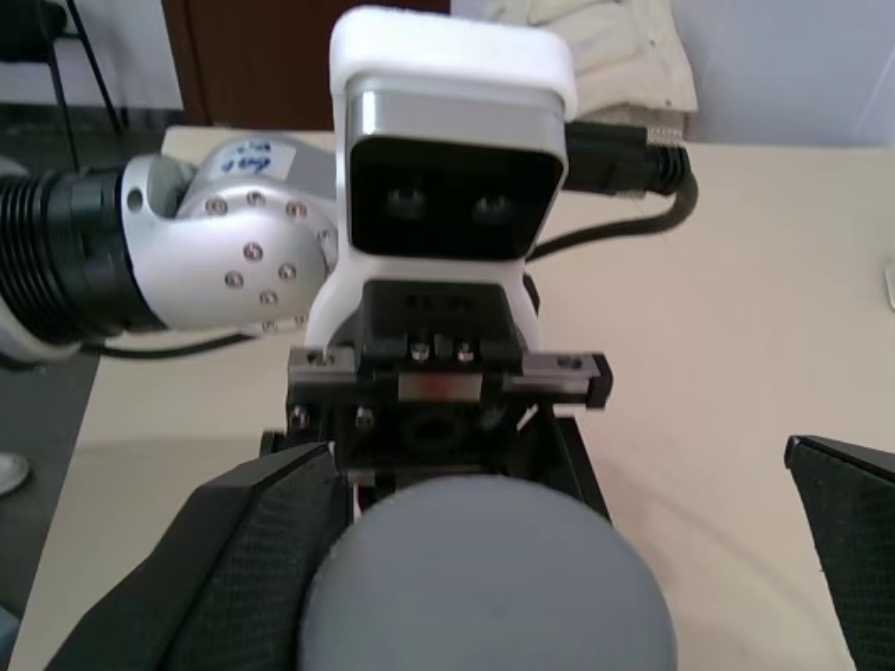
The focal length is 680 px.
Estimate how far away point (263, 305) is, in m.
0.222
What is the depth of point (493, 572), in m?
0.083
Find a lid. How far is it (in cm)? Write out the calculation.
Location: (487, 646)
Edges: (300, 642), (675, 642)
Size in pixels = 675 - 300 = 375 px
Real size ≈ 4.5 cm
Depth = focal length * real size / size in pixels = 680 * 4.5 / 375 = 8.2 cm
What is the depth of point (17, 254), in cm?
20.1
